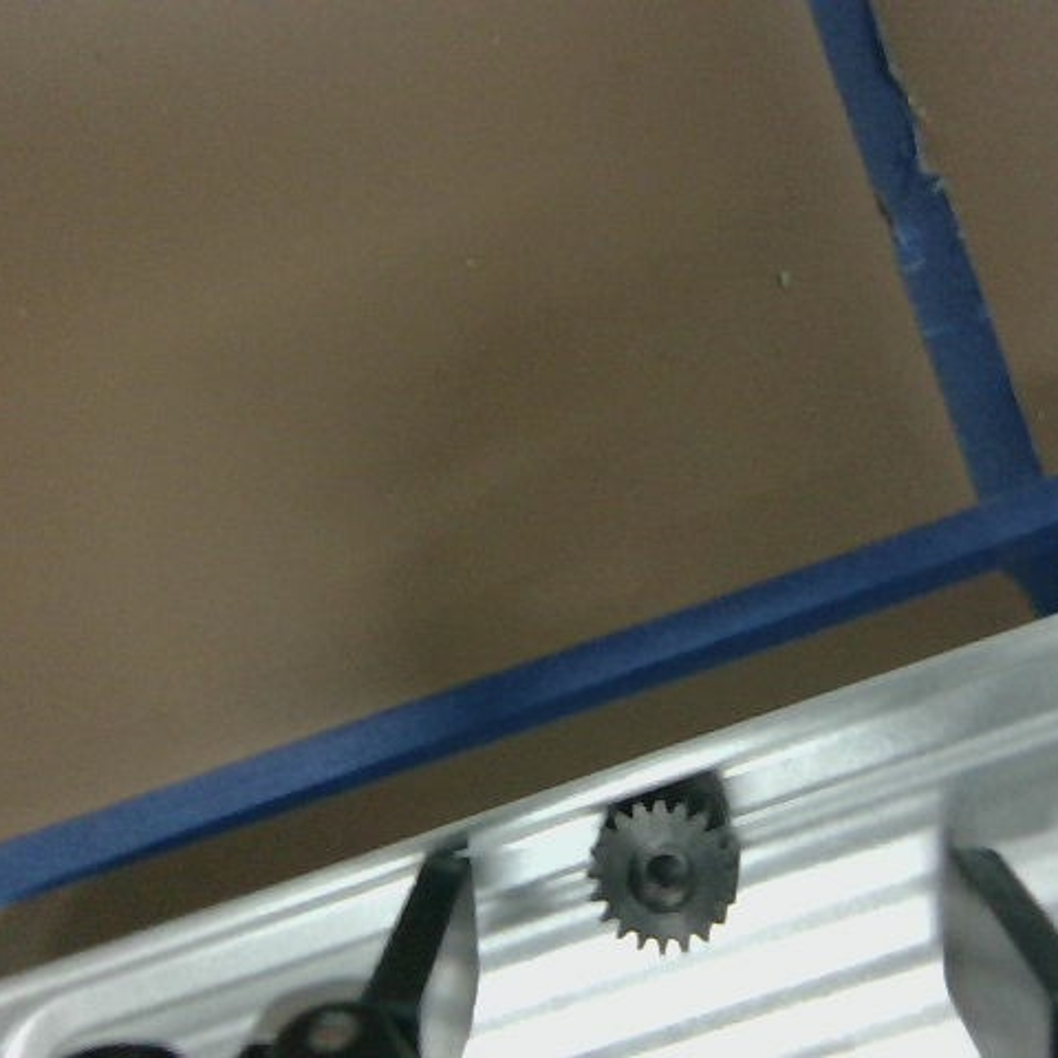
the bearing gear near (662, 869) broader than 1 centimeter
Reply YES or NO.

YES

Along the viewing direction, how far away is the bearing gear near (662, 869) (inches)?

6.0 inches

